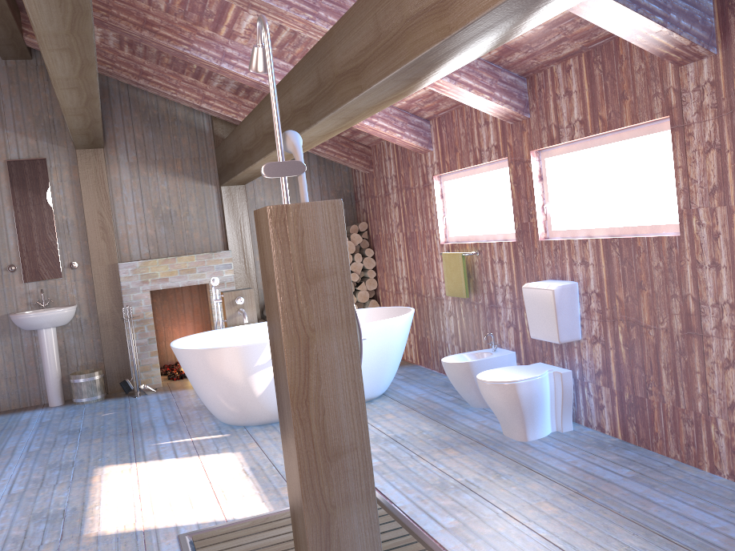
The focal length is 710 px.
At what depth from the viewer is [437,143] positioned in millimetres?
5870

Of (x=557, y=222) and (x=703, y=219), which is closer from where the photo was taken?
(x=703, y=219)

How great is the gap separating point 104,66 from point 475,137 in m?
3.60

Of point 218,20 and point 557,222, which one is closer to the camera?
point 557,222

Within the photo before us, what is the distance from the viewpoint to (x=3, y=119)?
692 cm

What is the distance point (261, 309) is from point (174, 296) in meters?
1.43

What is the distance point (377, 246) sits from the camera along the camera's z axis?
7.62 meters

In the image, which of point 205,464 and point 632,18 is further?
point 205,464

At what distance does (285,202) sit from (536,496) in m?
1.91

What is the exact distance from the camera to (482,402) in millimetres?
5032

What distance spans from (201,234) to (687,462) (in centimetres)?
542

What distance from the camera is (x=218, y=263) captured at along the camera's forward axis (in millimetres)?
7440

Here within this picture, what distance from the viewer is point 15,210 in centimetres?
695

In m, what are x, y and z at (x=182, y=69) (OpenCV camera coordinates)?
(-1.73, -1.92, 6.62)

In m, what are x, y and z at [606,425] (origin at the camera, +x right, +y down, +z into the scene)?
(1.41, 0.89, 4.18)

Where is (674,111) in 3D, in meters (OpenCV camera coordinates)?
(1.47, -0.78, 3.35)

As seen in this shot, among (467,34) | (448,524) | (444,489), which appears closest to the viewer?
(467,34)

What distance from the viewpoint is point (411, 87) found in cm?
319

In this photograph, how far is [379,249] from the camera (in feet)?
24.8

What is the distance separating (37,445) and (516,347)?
3.70 m

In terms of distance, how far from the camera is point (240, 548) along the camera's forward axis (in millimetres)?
3209

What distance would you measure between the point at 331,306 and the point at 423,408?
308 cm

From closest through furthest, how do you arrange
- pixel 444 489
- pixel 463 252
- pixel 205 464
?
pixel 444 489
pixel 205 464
pixel 463 252
